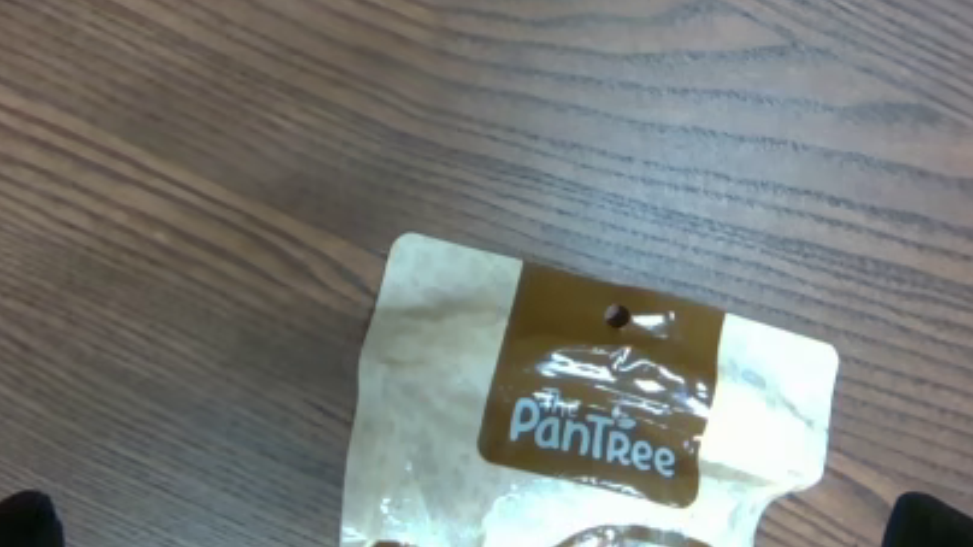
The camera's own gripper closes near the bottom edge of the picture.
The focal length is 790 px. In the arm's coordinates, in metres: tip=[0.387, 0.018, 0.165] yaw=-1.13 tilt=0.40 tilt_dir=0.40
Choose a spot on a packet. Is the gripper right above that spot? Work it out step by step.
Packet: pixel (588, 430)
Where the gripper would land: (449, 329)
Offset right in the image ≈ 0.043 m
Offset up in the image ≈ -0.028 m
Image right, in the arm's axes = (cos(yaw), sin(yaw)) = (cos(-1.13), sin(-1.13)) = (0.427, -0.904)
Image up, in the arm's axes = (-sin(yaw), cos(yaw)) = (0.904, 0.427)
Move = offset right × image right + offset up × image up = 0.043 × (0.427, -0.904) + (-0.028) × (0.904, 0.427) = (-0.007, -0.051) m
Target = tip + move = (0.387, 0.018) + (-0.007, -0.051) = (0.380, -0.033) m
Distance to move = √((-0.007)² + (-0.051)²) = 0.051 m
Lined up (within 0.02 m)? 0.051 ≥ 0.02, so no
